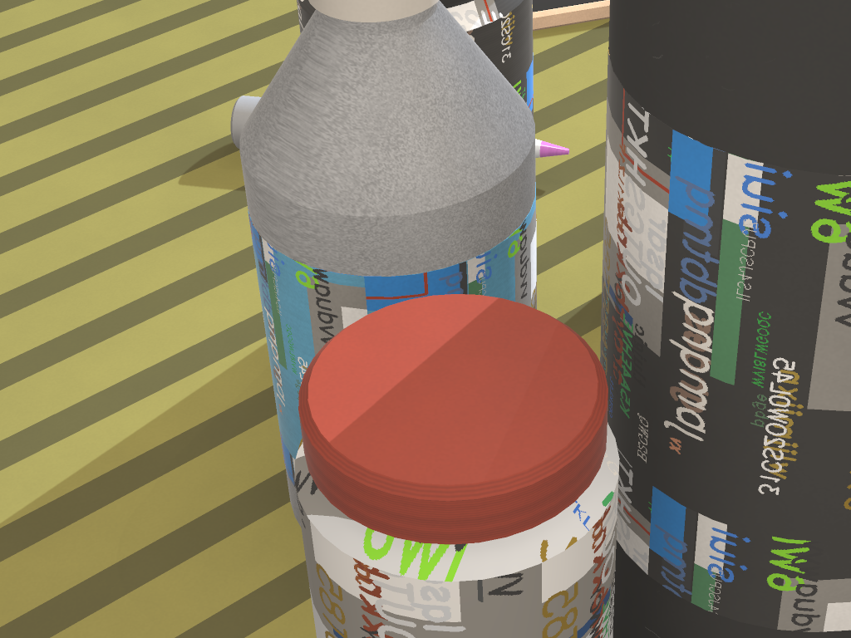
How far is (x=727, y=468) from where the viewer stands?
0.313 meters

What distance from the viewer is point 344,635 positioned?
0.311 m

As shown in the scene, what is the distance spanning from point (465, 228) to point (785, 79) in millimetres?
102

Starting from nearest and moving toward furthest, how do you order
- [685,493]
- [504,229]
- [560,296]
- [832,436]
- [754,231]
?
[754,231], [832,436], [685,493], [504,229], [560,296]

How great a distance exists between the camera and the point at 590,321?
48.3 centimetres

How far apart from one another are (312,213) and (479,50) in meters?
0.054

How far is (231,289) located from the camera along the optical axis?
0.505m

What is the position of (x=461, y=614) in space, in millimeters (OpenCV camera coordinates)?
(7, 54, 292)

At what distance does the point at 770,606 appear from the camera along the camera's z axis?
33.2 cm

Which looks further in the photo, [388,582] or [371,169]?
[371,169]

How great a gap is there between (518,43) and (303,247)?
3.89 inches

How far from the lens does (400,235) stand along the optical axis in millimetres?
340

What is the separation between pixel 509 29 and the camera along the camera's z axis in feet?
1.330

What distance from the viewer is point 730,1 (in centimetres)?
25.4

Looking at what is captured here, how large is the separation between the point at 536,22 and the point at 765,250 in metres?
0.362

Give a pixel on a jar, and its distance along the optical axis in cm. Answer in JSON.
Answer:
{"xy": [458, 476], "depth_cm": 27.9}

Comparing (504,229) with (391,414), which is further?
(504,229)

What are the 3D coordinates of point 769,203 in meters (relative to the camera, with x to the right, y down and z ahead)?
(0.059, -0.020, 0.272)
